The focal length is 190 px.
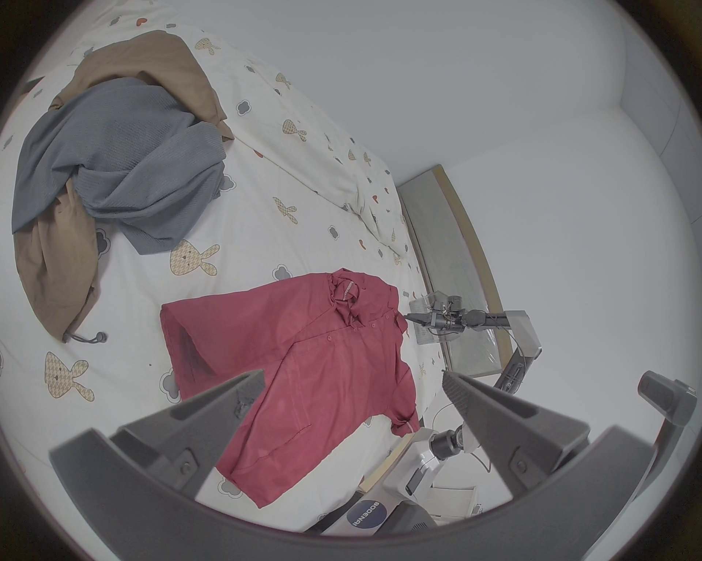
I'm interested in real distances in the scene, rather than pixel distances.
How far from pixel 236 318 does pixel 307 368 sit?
0.530 ft

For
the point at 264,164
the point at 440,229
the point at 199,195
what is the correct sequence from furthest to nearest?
the point at 440,229 > the point at 264,164 > the point at 199,195

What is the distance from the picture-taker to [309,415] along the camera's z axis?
0.301m

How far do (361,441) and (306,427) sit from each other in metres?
0.188

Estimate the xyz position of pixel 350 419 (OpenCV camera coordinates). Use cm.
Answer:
(-0.2, 30.6, 36.5)

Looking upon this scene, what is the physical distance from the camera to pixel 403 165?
1.210 m

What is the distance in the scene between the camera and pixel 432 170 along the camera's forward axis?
1257mm

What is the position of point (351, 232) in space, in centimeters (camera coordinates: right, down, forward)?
(0.2, -17.1, 65.5)

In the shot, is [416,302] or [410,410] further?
[416,302]

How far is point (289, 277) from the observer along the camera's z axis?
1.277 feet

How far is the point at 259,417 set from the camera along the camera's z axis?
9.26 inches

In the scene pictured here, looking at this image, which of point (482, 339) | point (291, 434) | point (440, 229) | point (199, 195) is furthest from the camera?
point (440, 229)

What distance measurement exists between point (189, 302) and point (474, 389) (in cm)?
30.8

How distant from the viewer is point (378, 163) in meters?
1.059

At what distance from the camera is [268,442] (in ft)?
0.740

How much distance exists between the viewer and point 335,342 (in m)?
0.419

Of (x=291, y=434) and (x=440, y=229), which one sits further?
(x=440, y=229)

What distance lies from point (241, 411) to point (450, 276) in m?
1.256

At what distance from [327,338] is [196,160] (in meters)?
0.393

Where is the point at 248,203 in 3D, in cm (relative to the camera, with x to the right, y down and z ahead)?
(-21.6, -16.4, 35.3)

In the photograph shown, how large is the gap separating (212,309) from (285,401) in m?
0.191

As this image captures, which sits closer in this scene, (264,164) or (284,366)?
(284,366)

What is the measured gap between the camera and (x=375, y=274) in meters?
0.695
